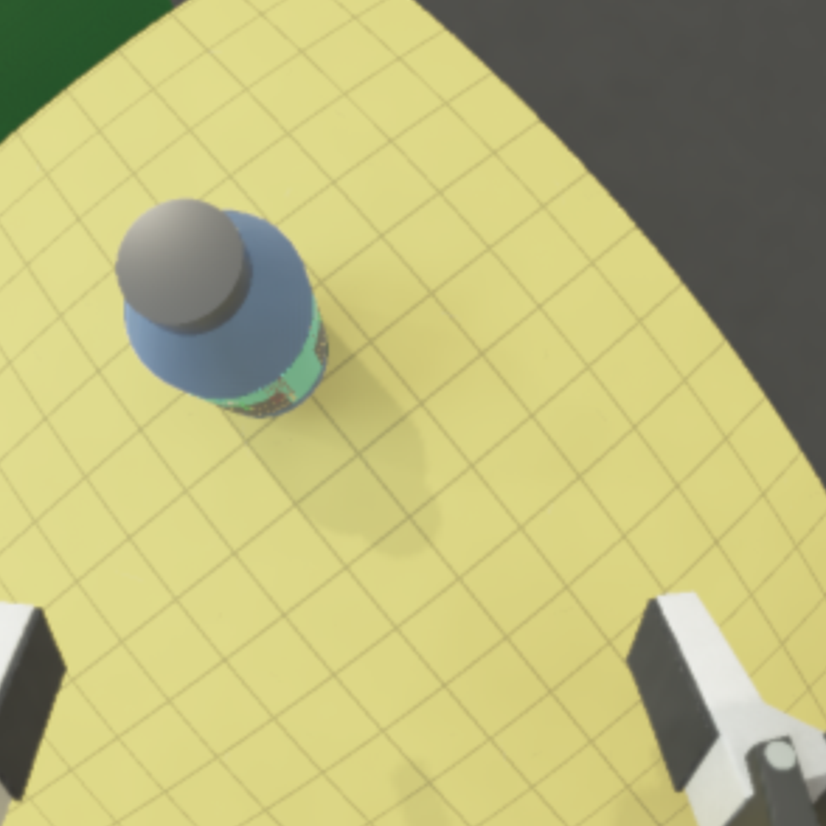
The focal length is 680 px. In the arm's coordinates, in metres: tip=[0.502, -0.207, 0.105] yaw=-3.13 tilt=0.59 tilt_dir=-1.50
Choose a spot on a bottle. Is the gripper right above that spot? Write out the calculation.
Bottle: pixel (206, 290)
Going straight down, the gripper lands at: (360, 542)
Offset right in the image ~ -0.031 m
Offset up in the image ~ 0.067 m
Image right, in the arm's axes = (cos(yaw), sin(yaw)) = (cos(-3.13), sin(-3.13)) = (-1.000, -0.012)
Image up, in the arm's axes = (-sin(yaw), cos(yaw)) = (0.012, -1.000)
Move = offset right * image right + offset up * image up = -0.031 * (-1.000, -0.012) + 0.067 * (0.012, -1.000) = (0.032, -0.067) m
Target = tip + move = (0.502, -0.207) + (0.032, -0.067) = (0.534, -0.274) m
Distance to move = sqrt(0.032**2 + (-0.067)**2) = 0.074 m
Lined up (within 0.02 m)? 0.074 >= 0.02, so no
